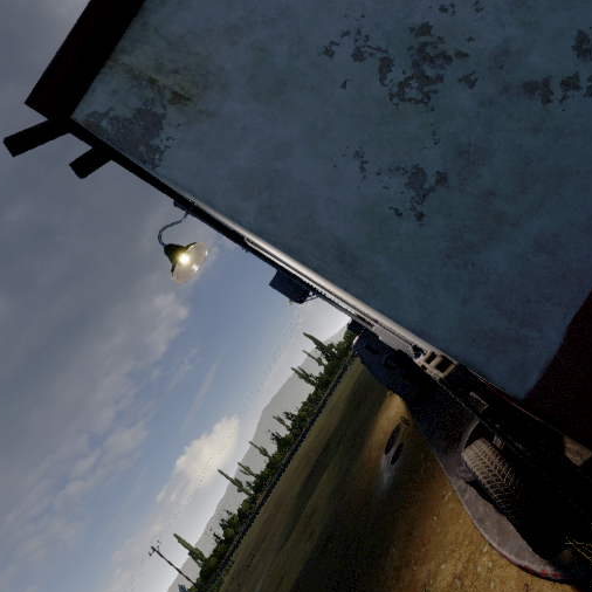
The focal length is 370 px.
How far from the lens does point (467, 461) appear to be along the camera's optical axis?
7.96ft

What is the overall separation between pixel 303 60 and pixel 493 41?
1068mm

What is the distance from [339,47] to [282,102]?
466 millimetres

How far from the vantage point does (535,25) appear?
6.51ft

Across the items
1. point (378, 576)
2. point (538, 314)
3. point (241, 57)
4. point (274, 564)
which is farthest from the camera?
point (274, 564)

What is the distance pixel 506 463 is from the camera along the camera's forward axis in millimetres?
2251

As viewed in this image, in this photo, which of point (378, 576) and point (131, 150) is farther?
point (378, 576)

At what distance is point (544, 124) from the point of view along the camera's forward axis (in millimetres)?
1949

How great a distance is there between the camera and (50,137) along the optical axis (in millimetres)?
2736

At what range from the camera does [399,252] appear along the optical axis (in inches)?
80.1

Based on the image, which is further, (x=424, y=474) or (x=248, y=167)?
(x=424, y=474)

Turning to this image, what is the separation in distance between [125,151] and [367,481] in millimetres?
7593

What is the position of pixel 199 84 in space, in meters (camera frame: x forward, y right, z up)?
(2.29, -0.60, 1.33)

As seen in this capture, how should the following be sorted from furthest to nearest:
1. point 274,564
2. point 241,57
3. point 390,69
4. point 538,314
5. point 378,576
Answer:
point 274,564
point 378,576
point 241,57
point 390,69
point 538,314

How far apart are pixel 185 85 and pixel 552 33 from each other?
6.98ft

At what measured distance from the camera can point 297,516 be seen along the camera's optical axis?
14.6m

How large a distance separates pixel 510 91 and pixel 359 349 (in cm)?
580

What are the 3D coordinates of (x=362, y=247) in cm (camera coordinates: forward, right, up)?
(207, 37, 28)

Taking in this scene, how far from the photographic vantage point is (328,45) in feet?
7.11

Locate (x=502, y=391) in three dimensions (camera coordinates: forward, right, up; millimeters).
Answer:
(2095, 1149, -523)

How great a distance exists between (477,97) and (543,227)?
80 cm

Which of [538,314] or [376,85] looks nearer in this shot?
[538,314]

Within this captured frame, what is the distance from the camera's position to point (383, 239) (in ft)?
6.74
